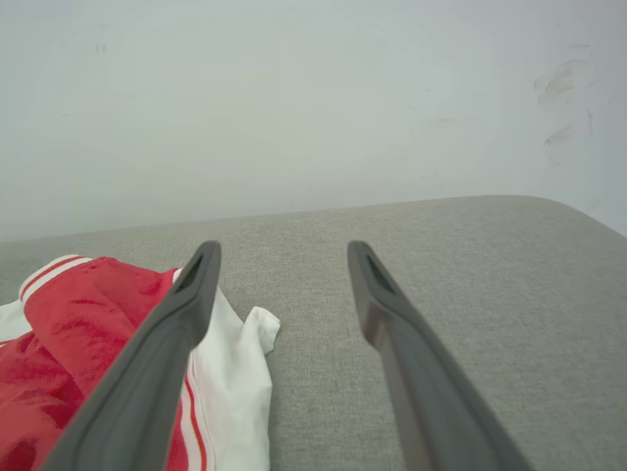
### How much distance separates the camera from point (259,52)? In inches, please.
I'd estimate 19.2in.

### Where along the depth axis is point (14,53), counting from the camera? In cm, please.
It's 46.0cm away.

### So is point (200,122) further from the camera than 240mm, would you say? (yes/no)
Yes

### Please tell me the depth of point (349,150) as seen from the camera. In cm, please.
The depth is 57.2cm.

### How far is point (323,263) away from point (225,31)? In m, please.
I'd say 0.400m.

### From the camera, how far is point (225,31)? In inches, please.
Approximately 18.6in.

